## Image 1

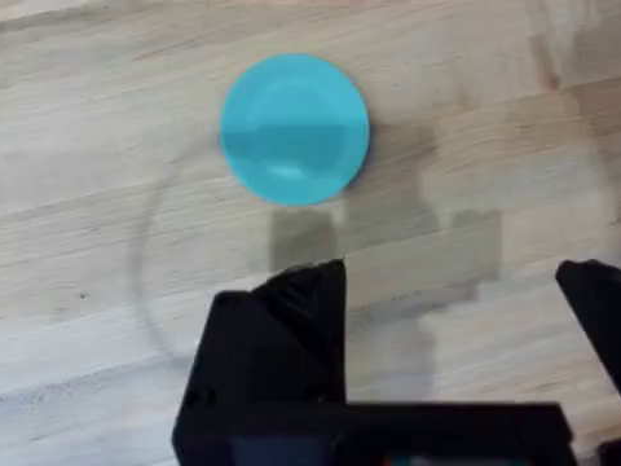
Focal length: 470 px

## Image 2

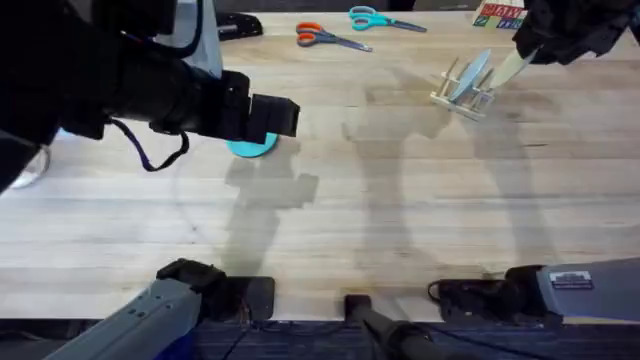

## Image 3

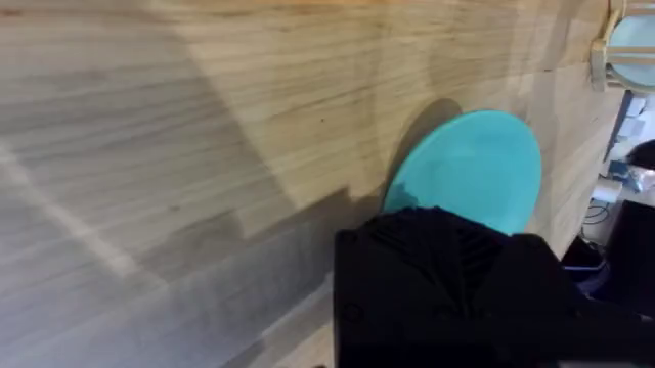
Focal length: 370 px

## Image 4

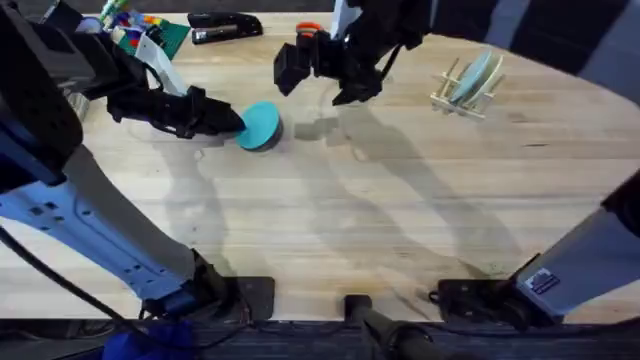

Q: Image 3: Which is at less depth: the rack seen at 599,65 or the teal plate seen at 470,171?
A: teal plate
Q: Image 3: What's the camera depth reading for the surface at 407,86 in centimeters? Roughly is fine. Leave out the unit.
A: 19
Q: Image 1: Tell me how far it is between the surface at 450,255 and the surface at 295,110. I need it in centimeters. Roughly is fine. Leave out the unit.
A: 17
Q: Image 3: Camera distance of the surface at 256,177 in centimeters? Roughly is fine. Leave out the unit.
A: 13
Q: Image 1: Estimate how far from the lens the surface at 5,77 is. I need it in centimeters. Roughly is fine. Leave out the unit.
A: 37
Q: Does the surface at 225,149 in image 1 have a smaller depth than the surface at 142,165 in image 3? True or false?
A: false
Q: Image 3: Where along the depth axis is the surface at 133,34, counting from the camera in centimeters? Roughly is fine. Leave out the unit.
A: 9
